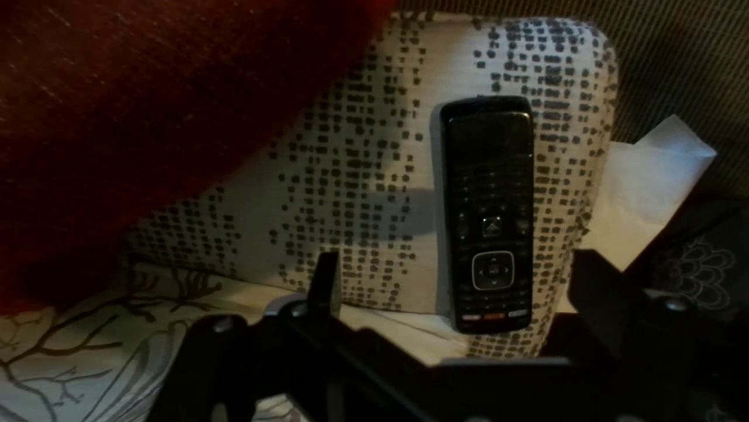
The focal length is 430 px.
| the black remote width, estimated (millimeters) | 52 |
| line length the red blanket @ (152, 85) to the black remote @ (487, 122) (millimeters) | 174 |
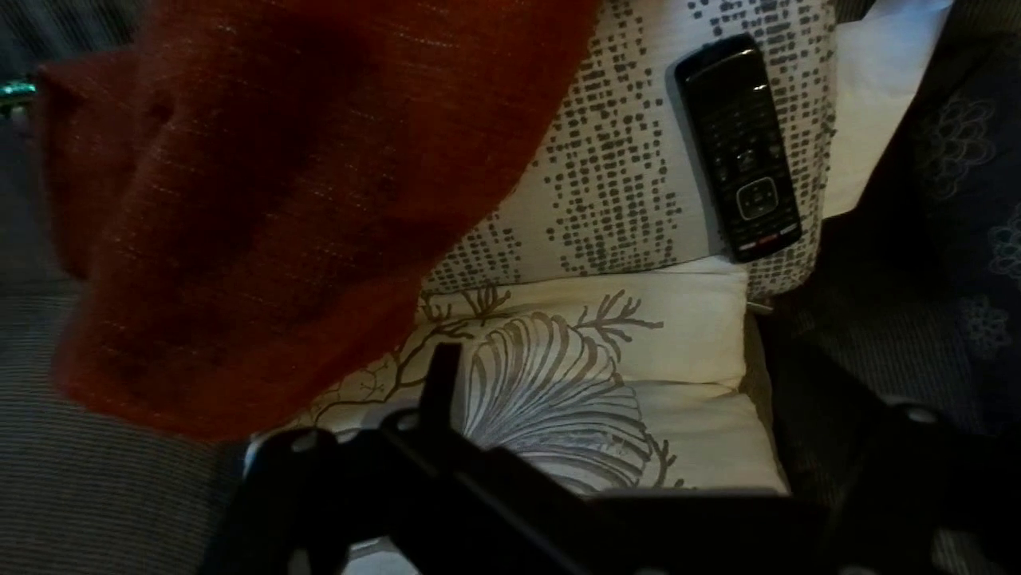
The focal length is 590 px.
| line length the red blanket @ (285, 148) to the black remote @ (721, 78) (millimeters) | 267 |
